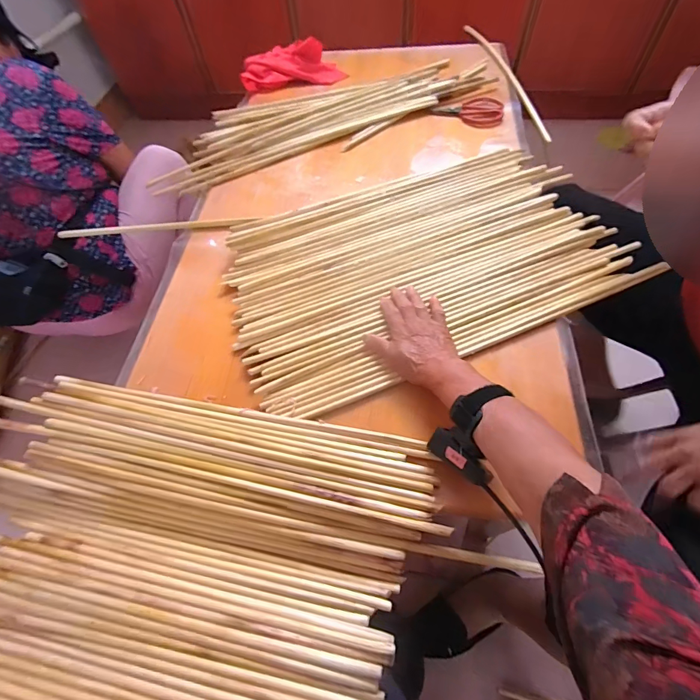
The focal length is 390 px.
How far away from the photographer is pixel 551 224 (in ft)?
1.93

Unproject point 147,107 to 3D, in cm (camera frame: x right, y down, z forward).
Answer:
(-78.9, -94.4, 149.9)

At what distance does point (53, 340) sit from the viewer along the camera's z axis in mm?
1080

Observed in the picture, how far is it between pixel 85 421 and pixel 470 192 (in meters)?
0.65

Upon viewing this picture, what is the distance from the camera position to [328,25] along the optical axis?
122.1cm

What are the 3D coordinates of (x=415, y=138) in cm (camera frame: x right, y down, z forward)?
(12.5, -40.6, 74.0)

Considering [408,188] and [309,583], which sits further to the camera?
[408,188]

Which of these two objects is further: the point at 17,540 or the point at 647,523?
the point at 17,540

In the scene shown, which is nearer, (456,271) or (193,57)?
(456,271)

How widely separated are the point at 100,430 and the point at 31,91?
0.68 m

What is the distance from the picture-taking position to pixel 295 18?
122.3 centimetres

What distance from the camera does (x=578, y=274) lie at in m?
0.54

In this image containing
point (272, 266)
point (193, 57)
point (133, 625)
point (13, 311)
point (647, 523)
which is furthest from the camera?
point (193, 57)

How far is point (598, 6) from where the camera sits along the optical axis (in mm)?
1144

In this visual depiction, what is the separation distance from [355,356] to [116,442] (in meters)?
0.30

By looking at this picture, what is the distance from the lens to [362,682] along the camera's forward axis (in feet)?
1.14

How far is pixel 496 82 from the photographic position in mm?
799

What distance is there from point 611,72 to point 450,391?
4.709 ft

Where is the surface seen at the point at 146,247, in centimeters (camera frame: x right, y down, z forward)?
(-44.7, -22.5, 84.7)

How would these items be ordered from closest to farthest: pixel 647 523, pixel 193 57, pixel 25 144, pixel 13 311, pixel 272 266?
pixel 647 523, pixel 272 266, pixel 25 144, pixel 13 311, pixel 193 57

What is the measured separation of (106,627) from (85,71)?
169.4 centimetres

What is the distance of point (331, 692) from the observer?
13.59 inches

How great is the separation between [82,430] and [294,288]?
324 mm
